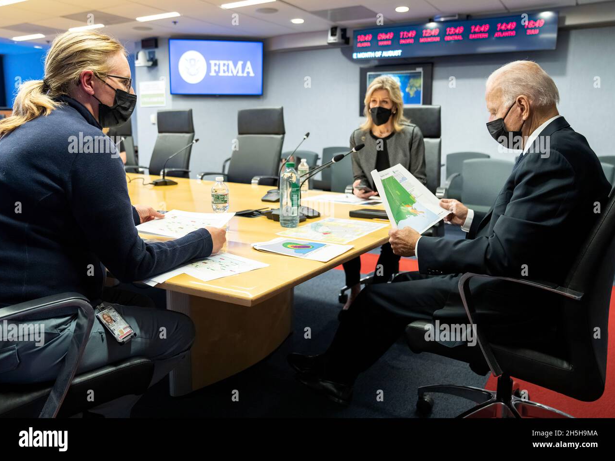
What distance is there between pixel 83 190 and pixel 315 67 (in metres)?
5.81

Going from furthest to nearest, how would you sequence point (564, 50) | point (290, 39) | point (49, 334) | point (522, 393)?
point (290, 39) → point (564, 50) → point (522, 393) → point (49, 334)

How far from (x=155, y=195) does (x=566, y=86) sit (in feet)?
14.4

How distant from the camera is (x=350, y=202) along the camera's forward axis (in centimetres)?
251

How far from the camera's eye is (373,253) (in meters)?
4.14

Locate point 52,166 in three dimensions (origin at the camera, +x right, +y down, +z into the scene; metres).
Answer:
(-0.58, -0.15, 1.09)

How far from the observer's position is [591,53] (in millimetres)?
4789

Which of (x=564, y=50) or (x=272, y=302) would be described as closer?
(x=272, y=302)

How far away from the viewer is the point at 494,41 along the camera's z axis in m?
4.95

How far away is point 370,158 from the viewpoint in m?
3.04

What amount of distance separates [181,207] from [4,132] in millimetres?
1162

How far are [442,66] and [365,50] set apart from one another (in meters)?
0.93

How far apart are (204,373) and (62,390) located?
3.13 feet

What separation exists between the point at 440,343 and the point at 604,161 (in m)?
4.28

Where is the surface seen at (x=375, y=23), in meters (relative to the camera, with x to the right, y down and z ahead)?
(0.82, -2.47, 5.68)

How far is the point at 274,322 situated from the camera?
2272 millimetres

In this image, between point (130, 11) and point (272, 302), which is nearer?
point (272, 302)

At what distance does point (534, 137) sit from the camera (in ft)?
4.62

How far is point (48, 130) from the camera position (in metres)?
1.12

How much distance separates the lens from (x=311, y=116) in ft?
21.6

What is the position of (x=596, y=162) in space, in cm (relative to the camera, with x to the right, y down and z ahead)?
(76, -18, 125)

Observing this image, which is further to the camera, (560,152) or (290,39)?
(290,39)

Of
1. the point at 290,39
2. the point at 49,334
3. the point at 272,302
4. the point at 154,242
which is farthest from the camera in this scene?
the point at 290,39
